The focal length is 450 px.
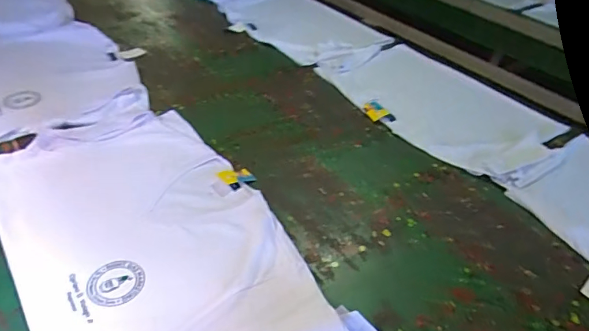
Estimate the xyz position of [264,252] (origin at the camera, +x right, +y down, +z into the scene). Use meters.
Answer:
(-0.046, 0.133, 0.675)

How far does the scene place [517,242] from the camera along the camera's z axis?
730 mm

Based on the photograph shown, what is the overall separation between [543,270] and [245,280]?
457 mm

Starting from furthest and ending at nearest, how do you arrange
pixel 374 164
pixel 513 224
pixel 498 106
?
1. pixel 498 106
2. pixel 374 164
3. pixel 513 224

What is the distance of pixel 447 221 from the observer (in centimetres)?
76.4

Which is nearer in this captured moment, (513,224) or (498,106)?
(513,224)

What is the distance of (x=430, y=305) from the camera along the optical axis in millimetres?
628

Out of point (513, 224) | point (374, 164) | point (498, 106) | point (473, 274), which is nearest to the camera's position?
point (473, 274)

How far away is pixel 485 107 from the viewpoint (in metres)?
1.06

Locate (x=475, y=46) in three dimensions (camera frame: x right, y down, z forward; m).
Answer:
(0.655, -0.430, 1.613)

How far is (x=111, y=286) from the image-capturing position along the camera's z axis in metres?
0.61

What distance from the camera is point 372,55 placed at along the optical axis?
121.0cm

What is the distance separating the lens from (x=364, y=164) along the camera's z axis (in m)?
0.87

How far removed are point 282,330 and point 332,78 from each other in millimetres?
710

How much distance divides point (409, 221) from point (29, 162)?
678 mm

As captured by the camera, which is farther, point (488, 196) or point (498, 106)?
point (498, 106)

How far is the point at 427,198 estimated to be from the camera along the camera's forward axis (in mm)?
804

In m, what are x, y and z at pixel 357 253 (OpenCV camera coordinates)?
(0.098, 0.137, 0.694)

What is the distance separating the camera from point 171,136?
0.88 meters

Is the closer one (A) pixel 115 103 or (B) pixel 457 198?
(B) pixel 457 198

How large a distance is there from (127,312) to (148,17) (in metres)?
1.05

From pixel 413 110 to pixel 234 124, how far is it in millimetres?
418

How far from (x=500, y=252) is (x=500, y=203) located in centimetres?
11.8
